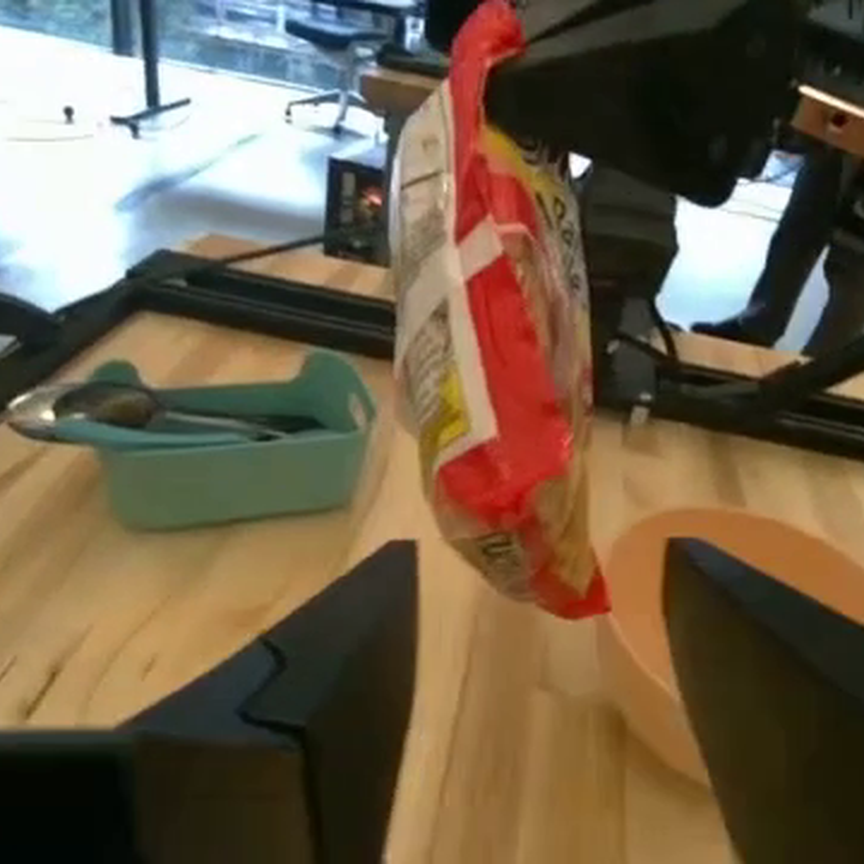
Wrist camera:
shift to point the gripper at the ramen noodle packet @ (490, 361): left: 0.9 centimeters; up: 2.1 centimeters
